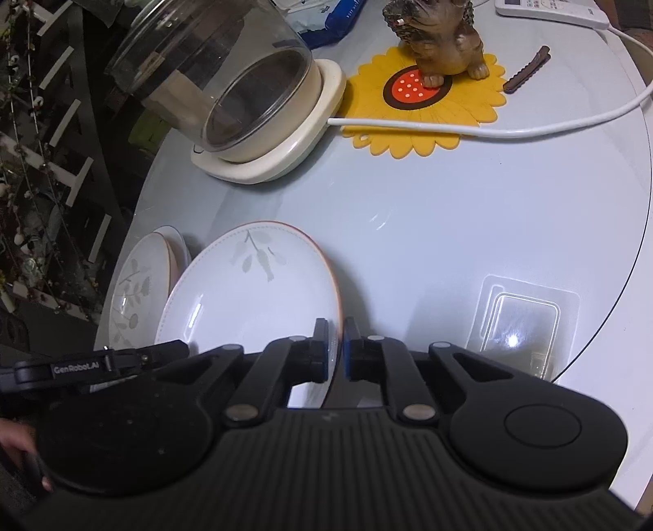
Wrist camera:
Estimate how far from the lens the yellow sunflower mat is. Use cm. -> 24.0
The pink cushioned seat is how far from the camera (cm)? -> not in view
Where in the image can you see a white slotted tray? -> white slotted tray not visible
